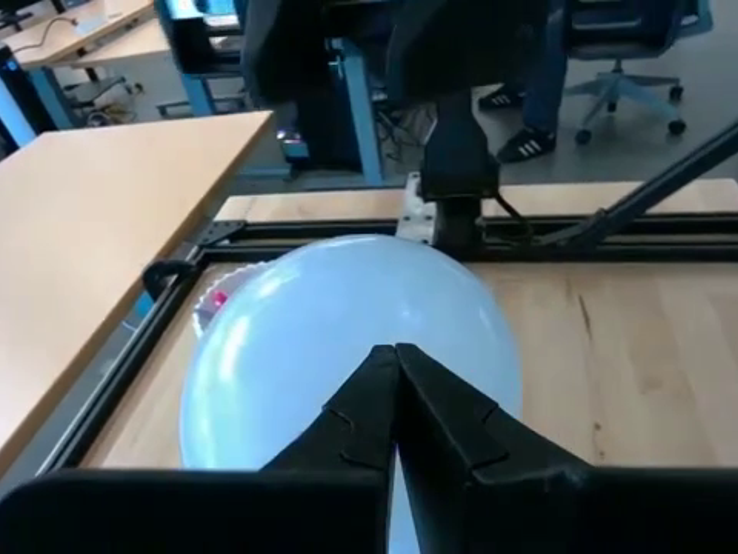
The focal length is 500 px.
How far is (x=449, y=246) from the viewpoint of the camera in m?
0.624

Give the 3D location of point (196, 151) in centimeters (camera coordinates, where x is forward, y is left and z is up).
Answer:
(107.2, 37.7, 27.2)

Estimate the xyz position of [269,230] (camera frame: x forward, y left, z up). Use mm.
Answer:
(730, 146, 69)

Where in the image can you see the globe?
(319,339)

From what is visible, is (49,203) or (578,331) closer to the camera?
(578,331)

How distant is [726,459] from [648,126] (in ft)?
7.851

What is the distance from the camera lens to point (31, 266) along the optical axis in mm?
823

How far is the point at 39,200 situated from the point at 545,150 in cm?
208.4

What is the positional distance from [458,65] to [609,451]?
38.2 cm

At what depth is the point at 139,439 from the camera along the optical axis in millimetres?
503

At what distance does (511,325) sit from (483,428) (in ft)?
1.616

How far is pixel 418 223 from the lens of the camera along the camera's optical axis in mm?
667

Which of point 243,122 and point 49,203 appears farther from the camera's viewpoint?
point 243,122

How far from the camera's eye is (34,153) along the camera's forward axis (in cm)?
126.0

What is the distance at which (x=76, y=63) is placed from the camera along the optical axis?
6.602 ft

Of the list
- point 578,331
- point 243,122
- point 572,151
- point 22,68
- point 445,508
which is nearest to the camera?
point 445,508

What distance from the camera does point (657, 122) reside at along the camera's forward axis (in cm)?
240.2

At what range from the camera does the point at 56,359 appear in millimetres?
638
